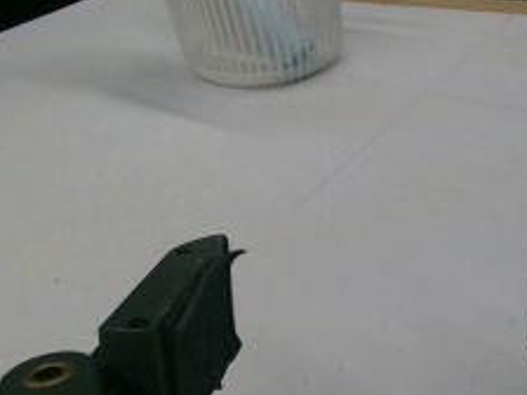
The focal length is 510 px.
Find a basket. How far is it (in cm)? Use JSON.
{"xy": [250, 22], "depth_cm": 31.6}
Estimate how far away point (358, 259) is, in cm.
21.4
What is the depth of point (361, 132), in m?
0.291
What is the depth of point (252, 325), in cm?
19.4
